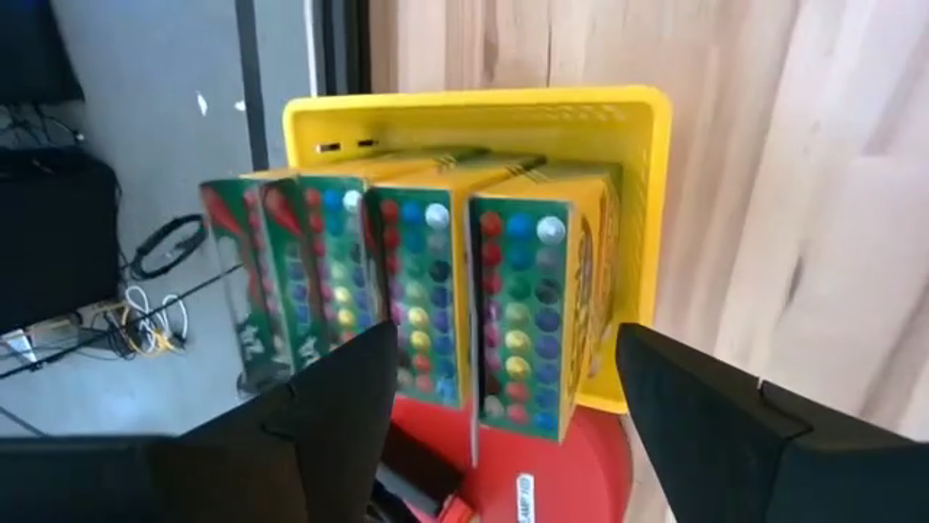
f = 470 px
In the image, to move the yellow basket at (x=637, y=189) to the crayon boxes at (x=421, y=297), is the direction down or up? Down
in the image, relative to the yellow basket at (x=637, y=189), is the crayon boxes at (x=421, y=297) left or right? Left
